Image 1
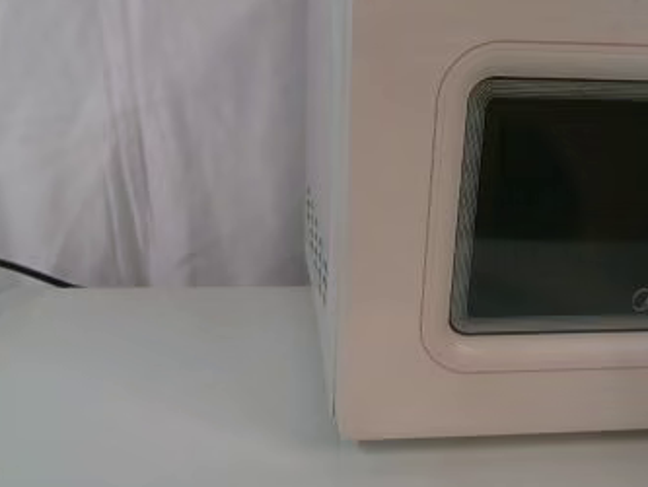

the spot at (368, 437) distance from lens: 38.8 centimetres.
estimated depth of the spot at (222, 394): 46.2 centimetres.
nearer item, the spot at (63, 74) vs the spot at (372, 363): The spot at (372, 363).
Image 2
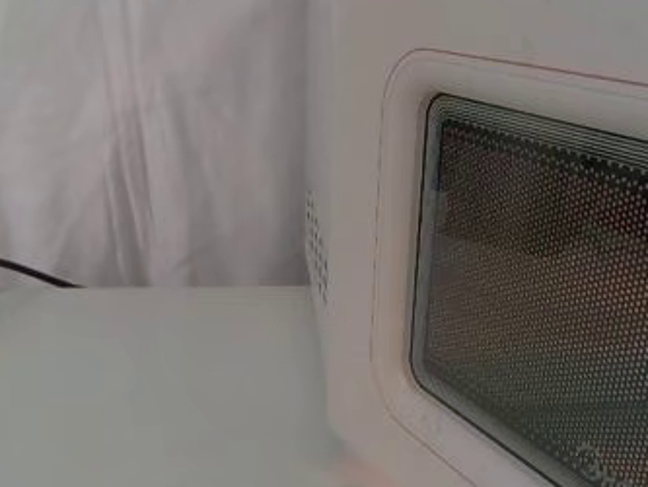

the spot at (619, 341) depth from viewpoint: 23.3 centimetres.
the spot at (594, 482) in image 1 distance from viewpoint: 37.6 centimetres.
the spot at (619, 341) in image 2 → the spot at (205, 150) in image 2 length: 48.2 centimetres.
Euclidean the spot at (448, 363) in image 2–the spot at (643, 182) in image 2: 12.2 centimetres.
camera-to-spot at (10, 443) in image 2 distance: 41.1 centimetres.
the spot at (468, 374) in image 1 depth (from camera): 38.1 centimetres.
